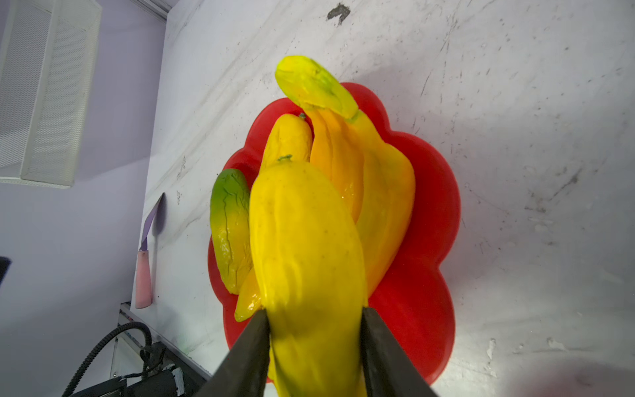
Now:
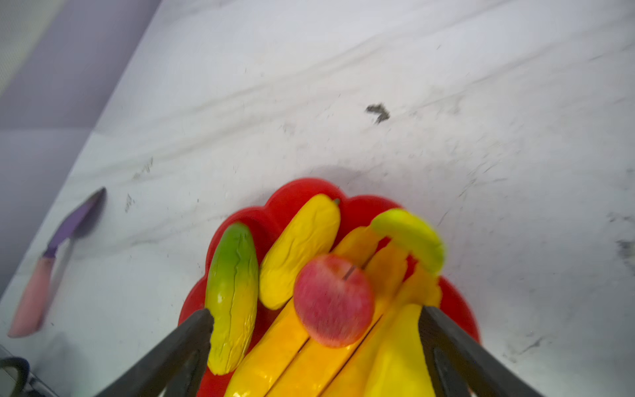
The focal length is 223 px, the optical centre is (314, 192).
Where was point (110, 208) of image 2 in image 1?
[170, 205]
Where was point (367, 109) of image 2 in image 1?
[328, 17]
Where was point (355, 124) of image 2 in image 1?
[319, 38]
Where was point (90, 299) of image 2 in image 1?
[172, 273]
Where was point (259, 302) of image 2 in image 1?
hidden
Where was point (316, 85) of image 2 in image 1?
[280, 23]
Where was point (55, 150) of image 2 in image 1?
[133, 179]
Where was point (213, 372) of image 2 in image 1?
[232, 291]
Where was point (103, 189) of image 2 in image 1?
[163, 194]
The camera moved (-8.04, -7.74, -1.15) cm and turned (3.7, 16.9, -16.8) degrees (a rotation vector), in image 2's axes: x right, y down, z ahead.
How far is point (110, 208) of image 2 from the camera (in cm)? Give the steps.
Match in image 1: (170, 205)
Lens distortion: small
Corrected for the turn = (170, 205) rotated by (-3.7, -16.9, 16.8) degrees = (53, 159)
Shift in x = 53 - 110 = -57 px
Pixels from centre = 53 - 314 = -261 px
Depth = (focal length × move right - pixels from centre × move ahead) / shift = (223 × (-8.04) - (-261) × (-1.15)) / (-57) = (-1792.92 - 300.15) / (-57) = -2093.07 / (-57) = 36.7 cm
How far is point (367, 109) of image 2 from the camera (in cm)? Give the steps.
Match in image 1: (328, 17)
Lens distortion: small, but non-square pixels can throw off triangulation
Depth by eye ≈ 29.7 cm
